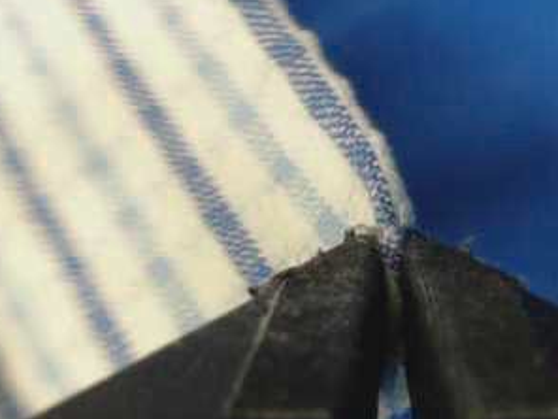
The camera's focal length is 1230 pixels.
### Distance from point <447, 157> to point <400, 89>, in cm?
1.5 centimetres

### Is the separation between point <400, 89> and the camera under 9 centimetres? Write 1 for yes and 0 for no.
0

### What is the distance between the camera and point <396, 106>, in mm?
213 millimetres

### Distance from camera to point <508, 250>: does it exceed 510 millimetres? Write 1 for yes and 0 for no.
0

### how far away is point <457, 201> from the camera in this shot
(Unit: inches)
8.2 inches

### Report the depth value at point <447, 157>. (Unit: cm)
21.0 centimetres

